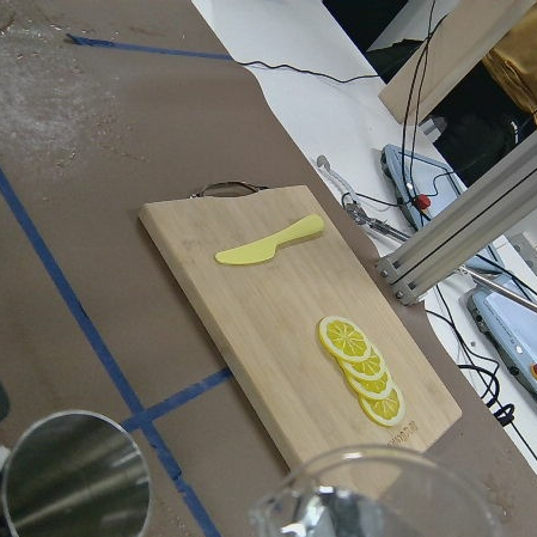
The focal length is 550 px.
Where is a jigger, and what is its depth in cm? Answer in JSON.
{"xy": [77, 486], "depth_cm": 19.2}
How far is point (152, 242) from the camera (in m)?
0.51
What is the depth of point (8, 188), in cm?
44.6
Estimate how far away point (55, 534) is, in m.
0.19
